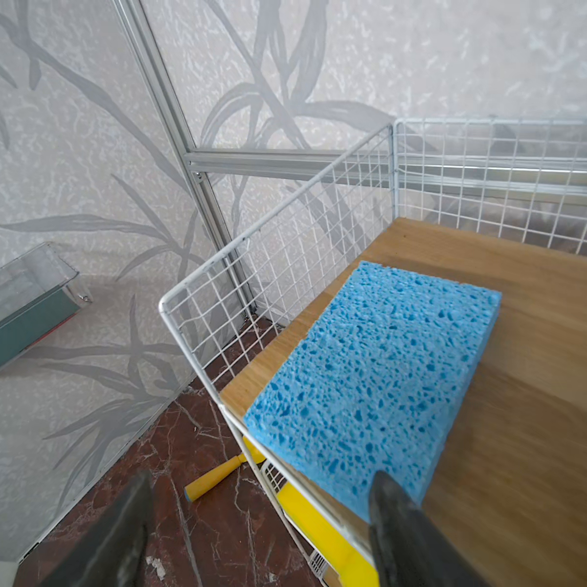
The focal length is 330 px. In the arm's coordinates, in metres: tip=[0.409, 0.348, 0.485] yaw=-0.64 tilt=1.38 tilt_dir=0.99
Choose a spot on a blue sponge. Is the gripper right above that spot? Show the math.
Blue sponge: pixel (373, 387)
Where the gripper would land: (297, 553)
Error right in the picture ~ 0.044 m
Error up in the picture ~ 0.049 m
Picture right, in the arm's axes = (cos(yaw), sin(yaw)) = (cos(-0.64), sin(-0.64)) = (0.802, -0.597)
Picture up, in the arm's axes = (-sin(yaw), cos(yaw)) = (0.597, 0.802)
Move = error right * picture right + error up * picture up = 0.044 * (0.802, -0.597) + 0.049 * (0.597, 0.802) = (0.065, 0.013) m
Goal = tip + move = (0.409, 0.348) + (0.065, 0.013) = (0.474, 0.361) m
Length of the move = sqrt(0.065**2 + 0.013**2) = 0.066 m
Lined up (within 0.02 m)? 0.066 >= 0.02, so no
